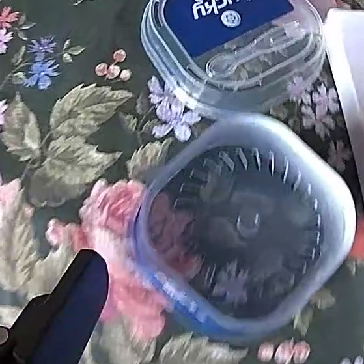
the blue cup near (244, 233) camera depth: 148 millimeters
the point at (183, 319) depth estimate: 140 millimeters
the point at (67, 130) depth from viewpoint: 156 millimeters
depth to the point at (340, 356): 136 millimeters
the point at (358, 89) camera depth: 144 millimeters
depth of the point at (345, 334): 138 millimeters
